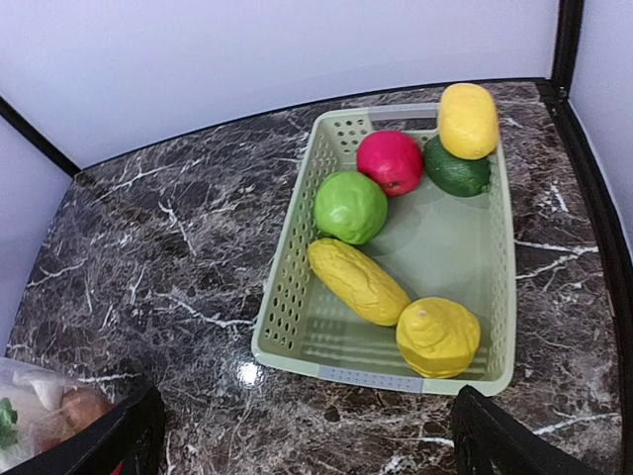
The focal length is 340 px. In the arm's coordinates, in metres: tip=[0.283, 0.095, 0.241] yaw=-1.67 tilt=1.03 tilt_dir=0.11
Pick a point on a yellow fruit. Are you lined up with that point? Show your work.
Yellow fruit: pixel (350, 274)
Going straight down, the gripper lands at: (393, 416)
Offset right in the image ≈ -0.022 m
Offset up in the image ≈ 0.130 m
Image right, in the arm's axes = (cos(yaw), sin(yaw)) = (cos(-1.67), sin(-1.67)) = (-0.099, -0.995)
Image up, in the arm's axes = (-sin(yaw), cos(yaw)) = (0.995, -0.099)
Move = offset right × image right + offset up × image up = -0.022 × (-0.099, -0.995) + 0.130 × (0.995, -0.099) = (0.132, 0.009) m
Target = tip + move = (0.283, 0.095) + (0.132, 0.009) = (0.415, 0.104) m
Distance to move = √(0.132² + 0.009²) = 0.132 m
Lined up (within 0.02 m)? 0.132 ≥ 0.02, so no
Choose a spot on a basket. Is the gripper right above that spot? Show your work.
Basket: pixel (442, 244)
Going straight down, the gripper lands at: (393, 416)
Offset right in the image ≈ 0.072 m
Offset up in the image ≈ 0.168 m
Image right, in the arm's axes = (cos(yaw), sin(yaw)) = (cos(-1.67), sin(-1.67)) = (-0.099, -0.995)
Image up, in the arm's axes = (-sin(yaw), cos(yaw)) = (0.995, -0.099)
Move = offset right × image right + offset up × image up = 0.072 × (-0.099, -0.995) + 0.168 × (0.995, -0.099) = (0.160, -0.088) m
Target = tip + move = (0.283, 0.095) + (0.160, -0.088) = (0.443, 0.007) m
Distance to move = √(0.160² + (-0.088)²) = 0.183 m
Lined up (within 0.02 m)? 0.183 ≥ 0.02, so no
